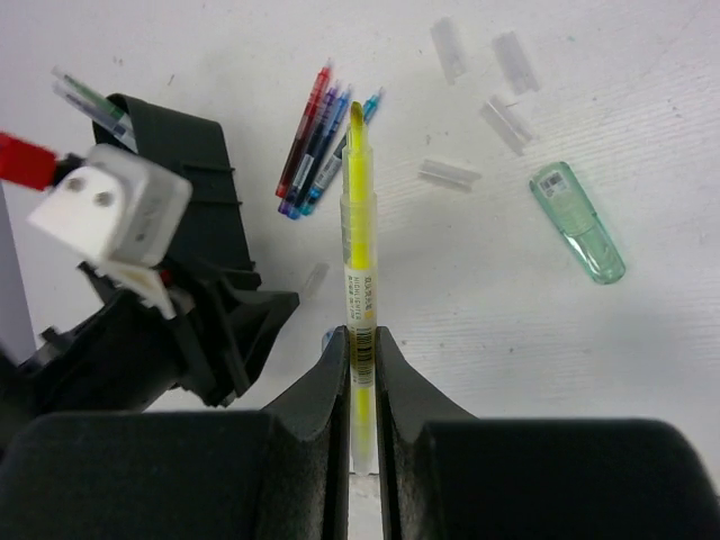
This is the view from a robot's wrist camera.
The 3D distance between point (248, 80) and point (172, 177) comes to 26 cm.
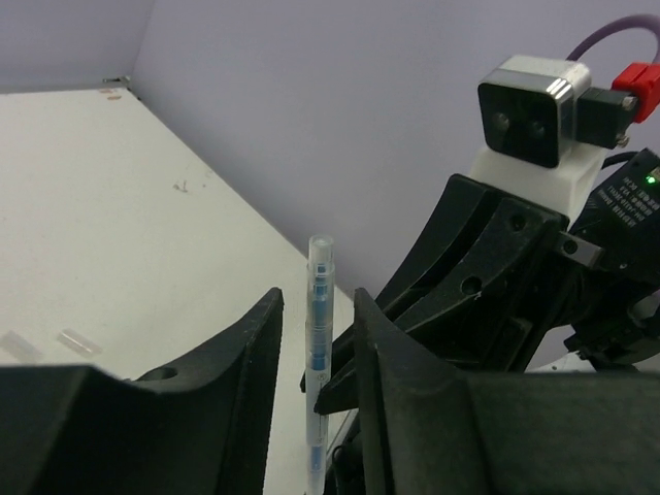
The 3D distance between point (140, 102) and point (430, 170) comes to 57 cm.
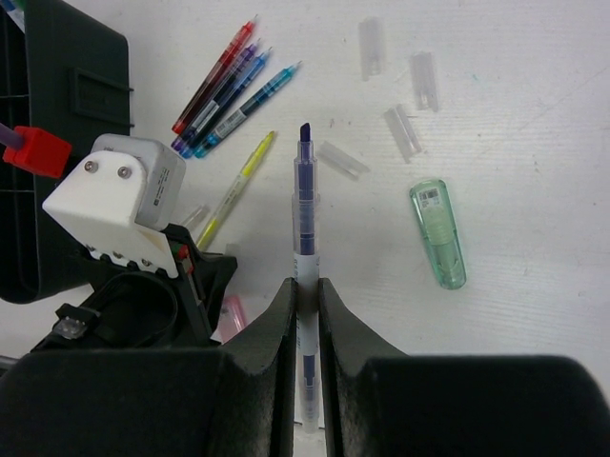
The 3D distance between point (66, 84) and point (539, 37) comes to 35 cm.
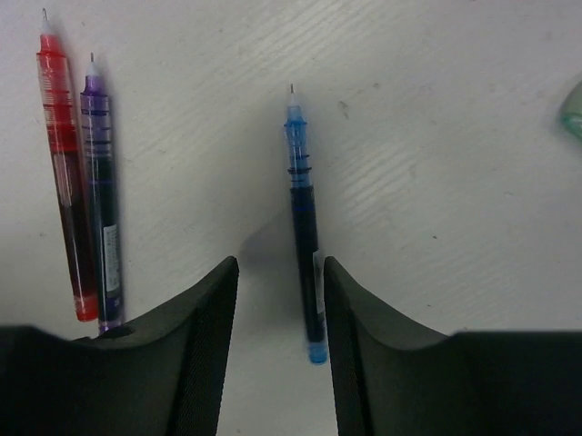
The 3D distance between point (377, 197) and point (535, 23) comes to 8 cm.
